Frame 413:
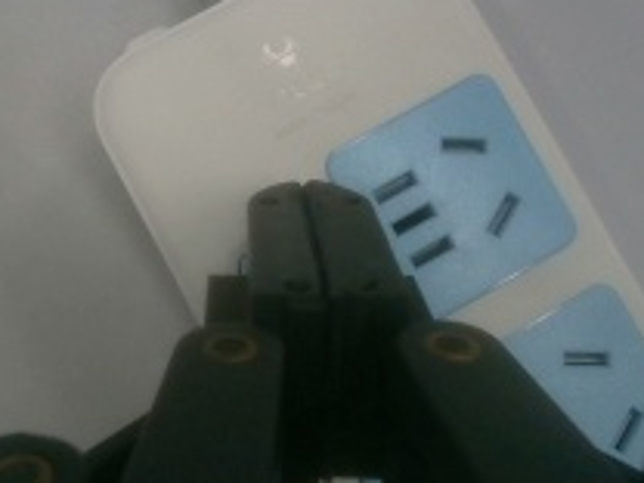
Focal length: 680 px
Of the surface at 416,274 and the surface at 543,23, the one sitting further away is the surface at 543,23.
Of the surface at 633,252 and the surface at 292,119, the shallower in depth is the surface at 292,119.
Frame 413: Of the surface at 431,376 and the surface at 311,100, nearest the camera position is the surface at 431,376.
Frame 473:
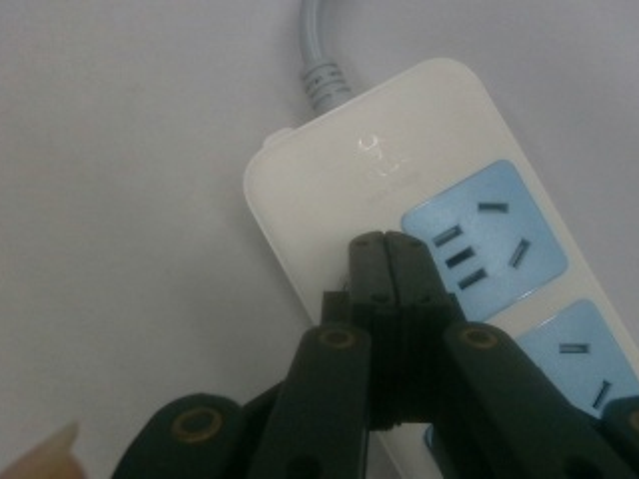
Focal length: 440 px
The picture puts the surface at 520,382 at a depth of sixty millimetres.
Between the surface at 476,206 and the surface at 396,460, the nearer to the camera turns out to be the surface at 396,460.
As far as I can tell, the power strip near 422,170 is one hundred eleven millimetres from the camera.
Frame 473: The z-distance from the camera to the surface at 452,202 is one hundred ten millimetres.
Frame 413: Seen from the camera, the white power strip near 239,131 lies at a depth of one hundred fourteen millimetres.
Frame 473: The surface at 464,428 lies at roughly sixty-four millimetres from the camera.
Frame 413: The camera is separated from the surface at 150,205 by one hundred twelve millimetres.
